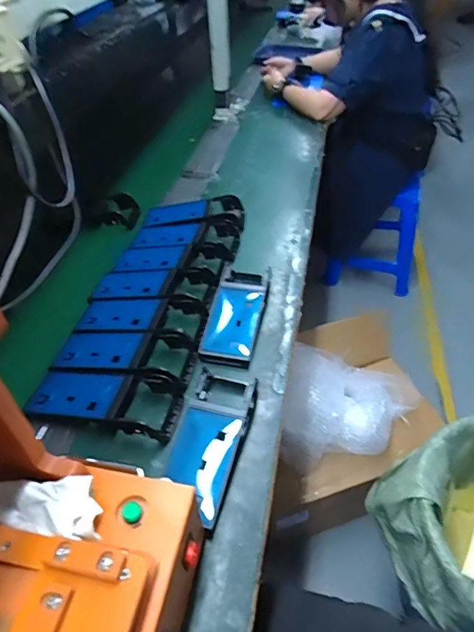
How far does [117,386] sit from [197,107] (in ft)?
3.555

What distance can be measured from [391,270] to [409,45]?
0.805m

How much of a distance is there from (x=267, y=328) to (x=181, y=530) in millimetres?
386

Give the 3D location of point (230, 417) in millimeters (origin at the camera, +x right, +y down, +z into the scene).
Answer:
(-8, 128, 564)

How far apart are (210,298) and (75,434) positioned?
30.4cm

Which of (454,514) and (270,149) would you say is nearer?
(454,514)

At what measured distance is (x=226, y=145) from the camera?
1272mm

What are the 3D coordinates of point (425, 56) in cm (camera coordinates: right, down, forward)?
(57.0, -78.5, 135.1)

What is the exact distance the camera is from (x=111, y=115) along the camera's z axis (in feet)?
4.475

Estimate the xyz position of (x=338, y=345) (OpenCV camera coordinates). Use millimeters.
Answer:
(286, 82, 1257)

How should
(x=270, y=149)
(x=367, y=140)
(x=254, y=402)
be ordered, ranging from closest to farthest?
(x=254, y=402) → (x=270, y=149) → (x=367, y=140)

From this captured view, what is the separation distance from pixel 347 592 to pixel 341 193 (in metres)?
1.407

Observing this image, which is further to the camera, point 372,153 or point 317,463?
point 372,153

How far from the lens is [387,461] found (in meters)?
1.074

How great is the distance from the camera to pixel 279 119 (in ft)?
4.607

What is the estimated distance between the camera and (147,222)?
0.950 meters

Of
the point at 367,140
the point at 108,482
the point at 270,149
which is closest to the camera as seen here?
the point at 108,482

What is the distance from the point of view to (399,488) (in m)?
0.834

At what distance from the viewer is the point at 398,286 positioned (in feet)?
6.104

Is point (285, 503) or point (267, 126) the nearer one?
point (285, 503)

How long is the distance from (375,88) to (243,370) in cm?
121.5

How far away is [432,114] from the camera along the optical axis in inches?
58.40

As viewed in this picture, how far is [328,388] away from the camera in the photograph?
1073 millimetres
